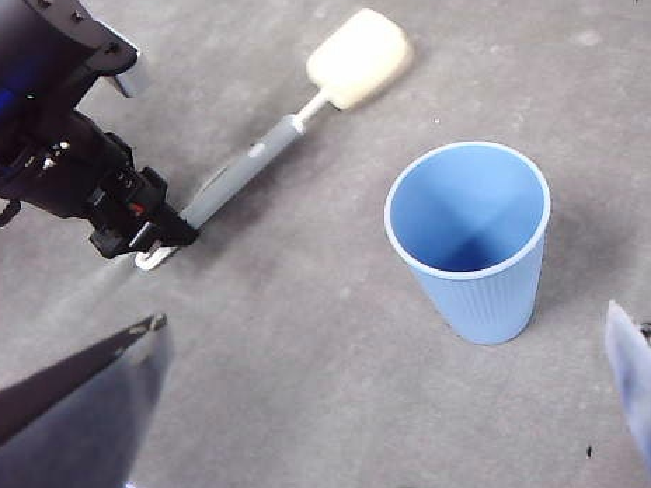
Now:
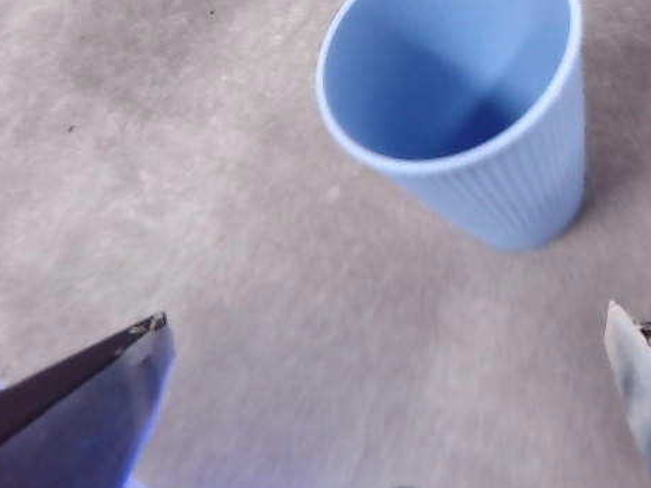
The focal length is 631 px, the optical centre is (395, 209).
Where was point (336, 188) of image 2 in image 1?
[347, 289]
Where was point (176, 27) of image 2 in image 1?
[222, 150]
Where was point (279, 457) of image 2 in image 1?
[289, 487]
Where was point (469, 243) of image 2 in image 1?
[446, 338]
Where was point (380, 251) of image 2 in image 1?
[379, 338]
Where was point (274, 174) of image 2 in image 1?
[298, 272]
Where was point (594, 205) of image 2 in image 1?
[534, 320]
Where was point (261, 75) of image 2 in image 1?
[292, 197]
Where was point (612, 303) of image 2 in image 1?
[543, 387]
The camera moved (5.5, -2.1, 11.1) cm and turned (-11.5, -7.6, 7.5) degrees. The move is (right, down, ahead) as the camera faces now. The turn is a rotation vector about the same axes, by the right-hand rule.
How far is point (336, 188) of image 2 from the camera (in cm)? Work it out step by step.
Match in image 1: (347, 289)
Lens distortion: small
With the camera's turn undone = (347, 289) rotated by (11.5, 7.6, -7.5) degrees = (433, 162)
Disparity in x = 433 - 336 = 97 px
Pixels from centre = 433 - 395 = 38 px
Depth = (focal length * move right - pixels from centre * move ahead) / disparity = (631 * 5.5 - 38 * 11.1) / 97 = (3470.5 - 421.8) / 97 = 3048.7 / 97 = 31.4 cm
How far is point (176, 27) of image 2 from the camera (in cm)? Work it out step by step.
Match in image 1: (222, 150)
Lens distortion: small
With the camera's turn undone = (222, 150) rotated by (11.5, 7.6, -7.5) degrees = (290, 40)
Disparity in x = 290 - 176 = 114 px
Pixels from centre = 290 - 395 = -105 px
Depth = (focal length * move right - pixels from centre * move ahead) / disparity = (631 * 5.5 - (-105) * 11.1) / 114 = (3470.5 - (-1165.5)) / 114 = 4636 / 114 = 40.7 cm
